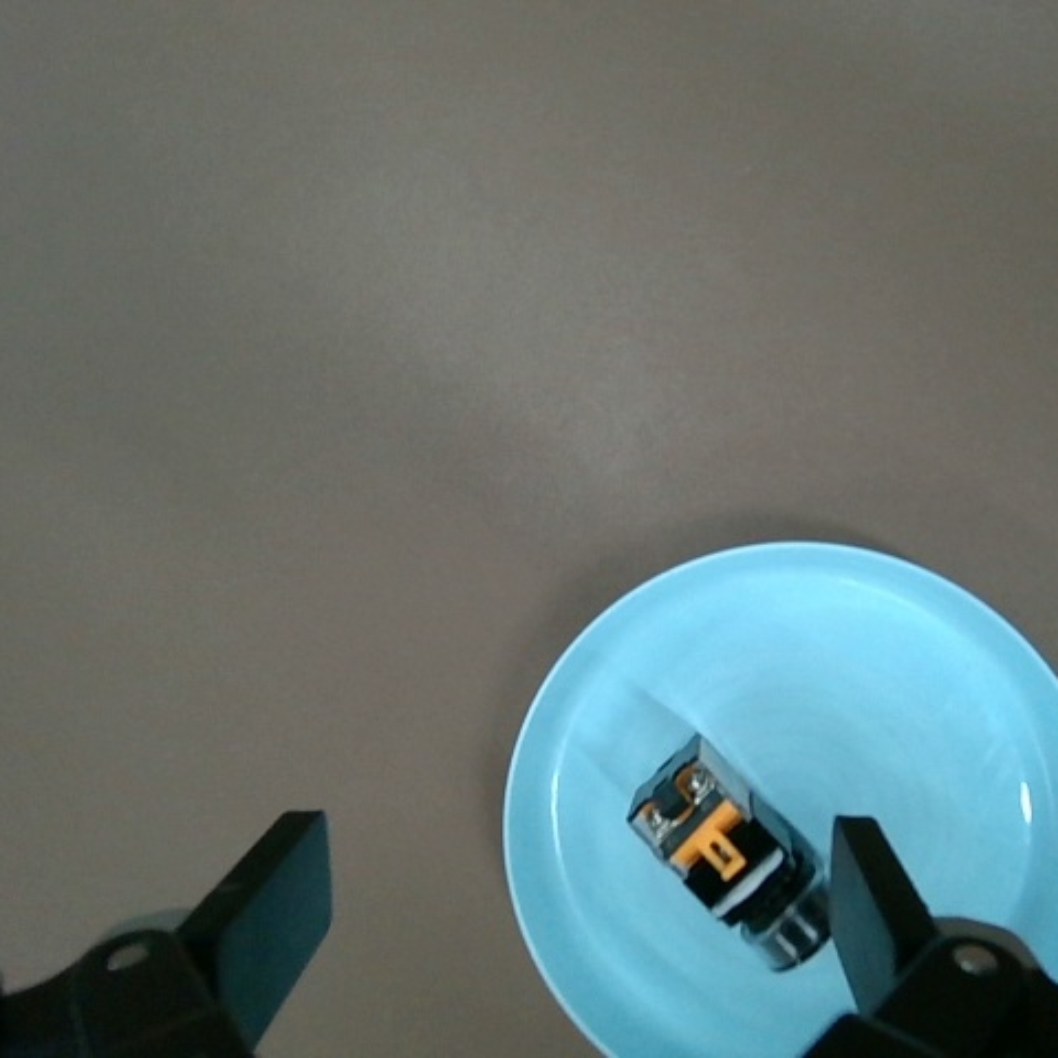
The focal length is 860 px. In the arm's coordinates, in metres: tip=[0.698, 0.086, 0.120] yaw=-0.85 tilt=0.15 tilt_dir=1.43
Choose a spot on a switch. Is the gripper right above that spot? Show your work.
Switch: pixel (728, 860)
Where the gripper would land: (640, 733)
Offset right in the picture ≈ 0.029 m
Offset up in the picture ≈ -0.031 m
Picture right, in the arm's axes = (cos(yaw), sin(yaw)) = (cos(-0.85), sin(-0.85)) = (0.660, -0.751)
Picture up, in the arm's axes = (-sin(yaw), cos(yaw)) = (0.751, 0.660)
Move = offset right * picture right + offset up * picture up = 0.029 * (0.660, -0.751) + (-0.031) * (0.751, 0.660) = (-0.004, -0.042) m
Goal = tip + move = (0.698, 0.086) + (-0.004, -0.042) = (0.694, 0.044) m
Distance to move = sqrt((-0.004)^2 + (-0.042)^2) = 0.042 m
Lined up (within 0.02 m)? 0.042 >= 0.02, so no
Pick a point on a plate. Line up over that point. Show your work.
Plate: pixel (913, 684)
Where the gripper would land: (640, 733)
Offset right in the picture ≈ 0.089 m
Offset up in the picture ≈ 0.016 m
Picture right, in the arm's axes = (cos(yaw), sin(yaw)) = (cos(-0.85), sin(-0.85)) = (0.660, -0.751)
Picture up, in the arm's axes = (-sin(yaw), cos(yaw)) = (0.751, 0.660)
Move = offset right * picture right + offset up * picture up = 0.089 * (0.660, -0.751) + 0.016 * (0.751, 0.660) = (0.071, -0.056) m
Goal = tip + move = (0.698, 0.086) + (0.071, -0.056) = (0.769, 0.030) m
Distance to move = sqrt(0.071^2 + (-0.056)^2) = 0.090 m
Already lined up (within 0.02 m)? 0.090 >= 0.02, so no
